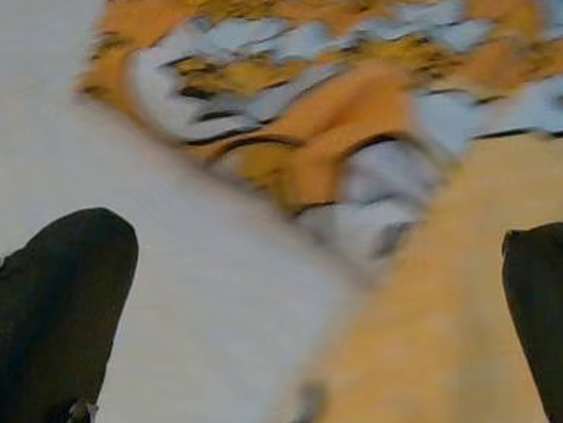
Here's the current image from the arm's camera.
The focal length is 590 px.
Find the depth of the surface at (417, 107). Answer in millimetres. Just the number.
410
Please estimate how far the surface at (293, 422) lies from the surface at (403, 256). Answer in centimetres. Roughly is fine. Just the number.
11
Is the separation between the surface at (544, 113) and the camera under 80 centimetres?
Yes.
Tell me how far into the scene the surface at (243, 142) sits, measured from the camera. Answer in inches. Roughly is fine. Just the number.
17
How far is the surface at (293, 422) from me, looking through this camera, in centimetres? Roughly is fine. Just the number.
27
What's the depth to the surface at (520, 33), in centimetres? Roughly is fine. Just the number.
69
